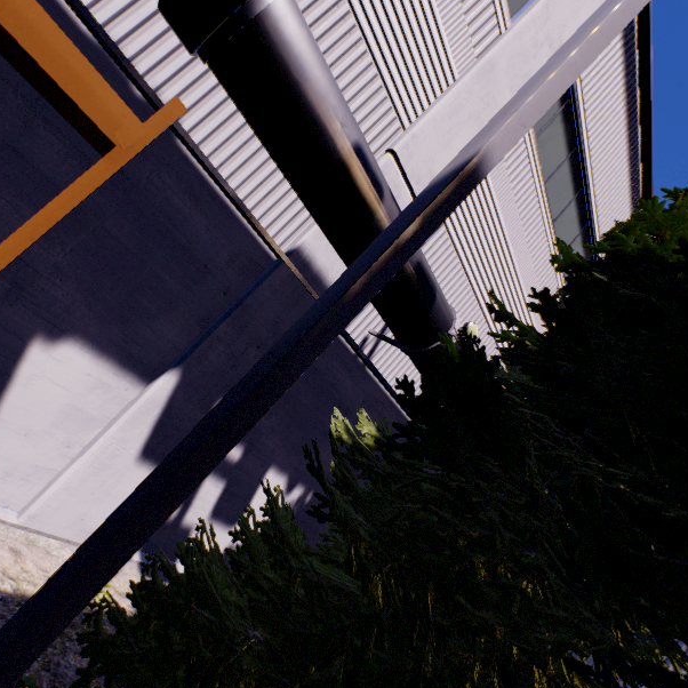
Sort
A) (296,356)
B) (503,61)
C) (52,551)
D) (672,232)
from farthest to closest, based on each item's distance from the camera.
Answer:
(503,61)
(52,551)
(672,232)
(296,356)

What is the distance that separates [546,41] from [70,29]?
776cm

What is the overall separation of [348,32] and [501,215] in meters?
4.79

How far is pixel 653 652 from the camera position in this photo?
315 centimetres

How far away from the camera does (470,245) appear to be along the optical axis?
26.0 feet

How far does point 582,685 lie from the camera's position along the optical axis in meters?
2.73

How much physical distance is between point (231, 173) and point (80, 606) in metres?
4.78

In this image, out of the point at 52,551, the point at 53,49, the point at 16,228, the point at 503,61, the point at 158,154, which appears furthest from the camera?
the point at 503,61

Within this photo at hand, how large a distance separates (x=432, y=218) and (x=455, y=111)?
5.35 metres

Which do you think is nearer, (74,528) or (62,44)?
(62,44)

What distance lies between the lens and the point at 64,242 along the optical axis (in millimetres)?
4191

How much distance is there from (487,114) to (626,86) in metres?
5.37

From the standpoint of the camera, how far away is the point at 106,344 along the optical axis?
15.6 ft

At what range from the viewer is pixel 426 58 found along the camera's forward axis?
5.96m

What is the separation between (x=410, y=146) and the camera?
6080 millimetres

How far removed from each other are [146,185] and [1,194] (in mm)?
1406

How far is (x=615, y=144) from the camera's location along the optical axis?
969 centimetres

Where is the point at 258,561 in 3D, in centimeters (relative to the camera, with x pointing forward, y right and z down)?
(411, -97, 247)

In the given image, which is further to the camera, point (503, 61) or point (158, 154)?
point (503, 61)

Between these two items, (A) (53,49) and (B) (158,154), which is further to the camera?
(B) (158,154)

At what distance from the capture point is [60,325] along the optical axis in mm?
4417

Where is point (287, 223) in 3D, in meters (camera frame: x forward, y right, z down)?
(5.57, -0.87, -1.83)

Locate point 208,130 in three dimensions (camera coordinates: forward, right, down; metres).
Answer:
(4.62, -1.72, -2.70)
